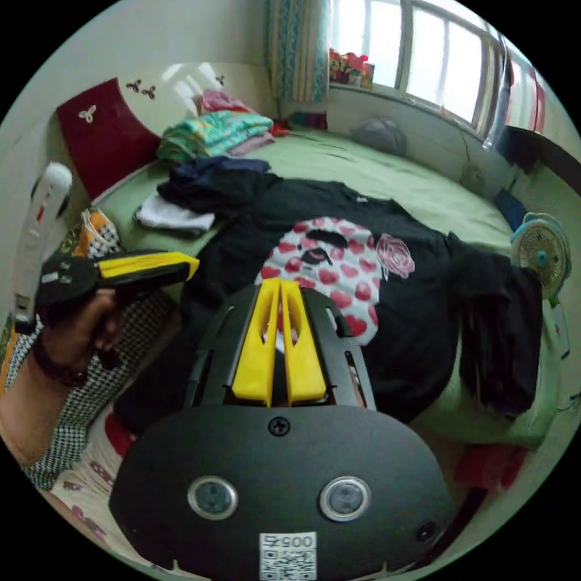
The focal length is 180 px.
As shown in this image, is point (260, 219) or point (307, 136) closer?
point (260, 219)

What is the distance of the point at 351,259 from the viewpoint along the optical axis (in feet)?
1.120

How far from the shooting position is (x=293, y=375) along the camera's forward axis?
0.065m

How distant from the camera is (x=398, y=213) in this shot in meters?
0.440

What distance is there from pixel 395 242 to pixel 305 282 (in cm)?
23.1

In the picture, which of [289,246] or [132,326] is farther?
[132,326]

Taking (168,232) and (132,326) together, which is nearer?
(168,232)

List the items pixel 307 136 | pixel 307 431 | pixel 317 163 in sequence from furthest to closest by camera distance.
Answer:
pixel 307 136, pixel 317 163, pixel 307 431

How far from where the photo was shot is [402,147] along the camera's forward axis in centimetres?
90.4

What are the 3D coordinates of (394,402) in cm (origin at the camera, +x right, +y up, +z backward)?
(14.9, -15.8, -20.8)

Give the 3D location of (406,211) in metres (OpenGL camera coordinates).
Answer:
(0.336, 0.225, -0.444)

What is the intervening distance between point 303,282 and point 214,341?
0.780 feet

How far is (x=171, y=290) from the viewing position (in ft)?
1.142

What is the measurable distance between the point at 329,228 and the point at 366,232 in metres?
0.083

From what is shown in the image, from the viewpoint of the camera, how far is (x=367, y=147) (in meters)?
0.936

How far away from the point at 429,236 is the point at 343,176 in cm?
36.5

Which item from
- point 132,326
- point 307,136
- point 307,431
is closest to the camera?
point 307,431

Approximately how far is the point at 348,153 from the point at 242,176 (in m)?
0.687

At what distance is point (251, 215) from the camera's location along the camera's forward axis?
0.395 meters

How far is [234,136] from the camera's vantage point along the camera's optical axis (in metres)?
0.611

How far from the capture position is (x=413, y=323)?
0.857 feet

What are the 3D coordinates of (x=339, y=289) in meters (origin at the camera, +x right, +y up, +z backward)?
(0.081, 0.002, -0.297)

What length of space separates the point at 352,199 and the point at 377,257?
0.213m
